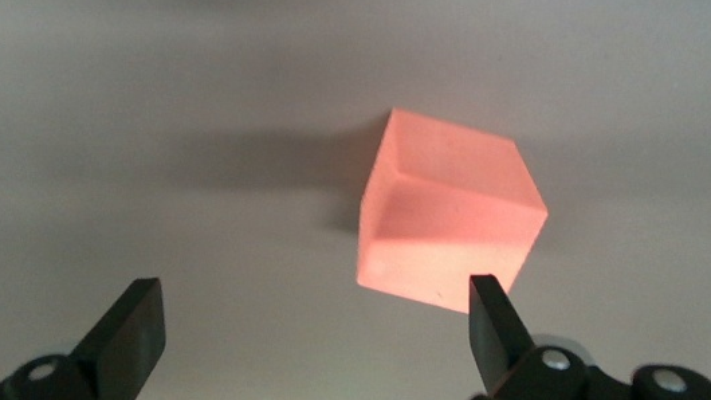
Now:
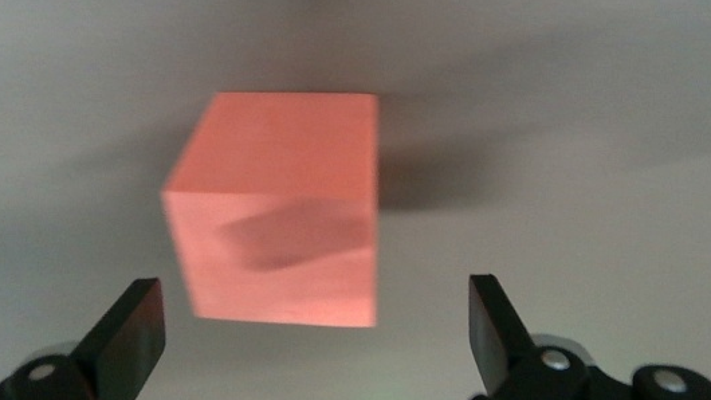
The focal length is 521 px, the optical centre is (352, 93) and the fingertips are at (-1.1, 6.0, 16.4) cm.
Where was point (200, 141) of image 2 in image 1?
[397, 141]
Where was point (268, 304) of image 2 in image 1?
[427, 282]
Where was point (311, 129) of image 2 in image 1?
[480, 155]
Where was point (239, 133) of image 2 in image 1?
[425, 143]
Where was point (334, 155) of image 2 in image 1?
[505, 178]
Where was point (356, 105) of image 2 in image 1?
[505, 146]
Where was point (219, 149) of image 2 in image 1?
[415, 151]
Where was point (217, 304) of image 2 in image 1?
[381, 274]
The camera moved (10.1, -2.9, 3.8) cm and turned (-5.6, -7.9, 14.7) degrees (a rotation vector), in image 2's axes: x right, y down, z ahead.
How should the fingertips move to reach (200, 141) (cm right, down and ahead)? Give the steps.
Match in image 1: (397, 141)
Lens distortion: small
With the camera's turn undone = (397, 141) rotated by (5.6, 7.9, -14.7) degrees = (474, 68)
Parallax in x = 474 - 200 = 274 px
Pixels from centre = 474 - 352 = 122 px
Depth = (focal length * move right - pixels from centre * move ahead) / parallax = (521 * 10.1 - 122 * 3.8) / 274 = (5262.1 - 463.6) / 274 = 4798.5 / 274 = 17.5 cm
Right of the camera = (x - centre x) * depth / focal length = (200 - 352) * 17.5 / 521 = -5.1 cm
Down from the camera = (y - centre y) * depth / focal length = (141 - 93) * 17.5 / 521 = 1.6 cm
Offset = (right, down, depth) - fingertips = (-5.1, 1.6, 17.5) - (-1.1, 6.0, 16.4) = (-4.0, -4.4, 1.1) cm
Would closing now pinch that exact spot? no
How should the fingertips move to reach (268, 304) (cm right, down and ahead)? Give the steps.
Match in image 1: (427, 282)
Lens distortion: small
With the camera's turn undone = (427, 282) rotated by (5.6, 7.9, -14.7) degrees = (538, 198)
Parallax in x = 538 - 268 = 270 px
Pixels from centre = 538 - 352 = 186 px
Depth = (focal length * move right - pixels from centre * move ahead) / parallax = (521 * 10.1 - 186 * 3.8) / 270 = (5262.1 - 706.8) / 270 = 4555.3 / 270 = 16.9 cm
Right of the camera = (x - centre x) * depth / focal length = (268 - 352) * 16.9 / 521 = -2.7 cm
Down from the camera = (y - centre y) * depth / focal length = (304 - 93) * 16.9 / 521 = 6.8 cm
Offset = (right, down, depth) - fingertips = (-2.7, 6.8, 16.9) - (-1.1, 6.0, 16.4) = (-1.6, 0.8, 0.5) cm
Would closing now pinch that exact spot? yes
